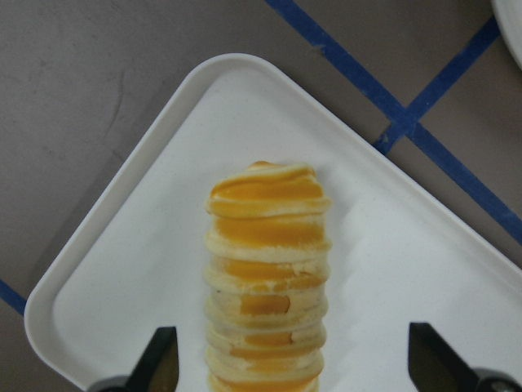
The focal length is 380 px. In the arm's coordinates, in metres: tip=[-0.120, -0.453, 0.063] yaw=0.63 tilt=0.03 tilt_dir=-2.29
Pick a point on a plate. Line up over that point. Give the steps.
Plate: at (409, 263)
Spot straight below the gripper: (288, 306)
Gap right in the image: about 0.071 m
Gap up in the image: about 0.010 m
Image right, in the arm's axes = (cos(yaw), sin(yaw)) = (cos(0.63), sin(0.63)) = (0.808, 0.589)
Image up, in the arm's axes = (-sin(yaw), cos(yaw)) = (-0.589, 0.808)
Move = gap right * image right + gap up * image up = 0.071 * (0.808, 0.589) + 0.010 * (-0.589, 0.808) = (0.051, 0.050) m
Target = tip + move = (-0.120, -0.453) + (0.051, 0.050) = (-0.069, -0.403) m
Distance to move = sqrt(0.051^2 + 0.050^2) = 0.071 m
Lined up already (within 0.02 m)? 0.071 >= 0.02, so no
